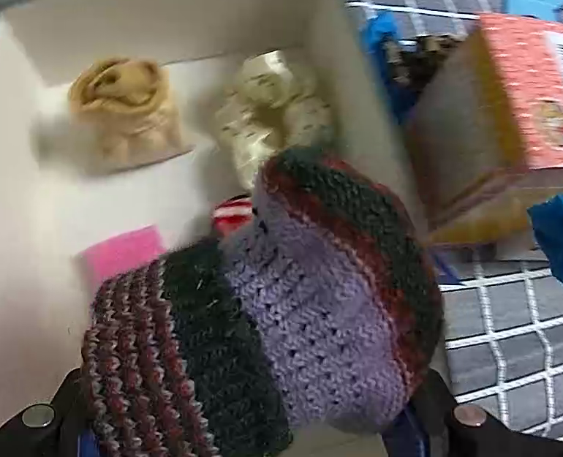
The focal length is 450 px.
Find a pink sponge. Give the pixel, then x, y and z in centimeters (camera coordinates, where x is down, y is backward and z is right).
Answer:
(123, 254), at (1.5, -24.8, -9.1)

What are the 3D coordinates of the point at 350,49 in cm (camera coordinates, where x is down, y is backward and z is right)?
(-9.4, -22.3, 3.8)

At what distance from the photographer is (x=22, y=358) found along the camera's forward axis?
19.8cm

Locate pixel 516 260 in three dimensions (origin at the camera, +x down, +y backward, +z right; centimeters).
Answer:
(2.5, -29.9, 17.4)

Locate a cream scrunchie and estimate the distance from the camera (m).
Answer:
[276, 115], 0.267 m

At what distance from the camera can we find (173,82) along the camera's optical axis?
0.30 m

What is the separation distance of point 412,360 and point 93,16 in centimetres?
25.9

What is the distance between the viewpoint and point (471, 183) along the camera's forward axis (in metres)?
0.19

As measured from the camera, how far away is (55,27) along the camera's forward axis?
23.4 centimetres

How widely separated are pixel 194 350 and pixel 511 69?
16.4 centimetres

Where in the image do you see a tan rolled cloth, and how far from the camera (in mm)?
(126, 115), 219 mm

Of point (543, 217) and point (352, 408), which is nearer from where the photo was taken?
point (352, 408)

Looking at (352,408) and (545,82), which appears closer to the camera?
(352,408)

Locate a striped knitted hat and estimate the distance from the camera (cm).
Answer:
[265,323], 7.6 cm

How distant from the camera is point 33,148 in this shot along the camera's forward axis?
259 millimetres

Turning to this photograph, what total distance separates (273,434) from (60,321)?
221 mm

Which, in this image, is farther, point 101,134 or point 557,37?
point 101,134

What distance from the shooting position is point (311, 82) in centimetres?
26.4

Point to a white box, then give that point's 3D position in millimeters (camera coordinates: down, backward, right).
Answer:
[1,228], at (1, -199, -143)

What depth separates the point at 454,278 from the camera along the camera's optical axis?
0.29 m

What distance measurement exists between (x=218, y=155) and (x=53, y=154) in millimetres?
115

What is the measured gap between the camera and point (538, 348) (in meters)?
0.27
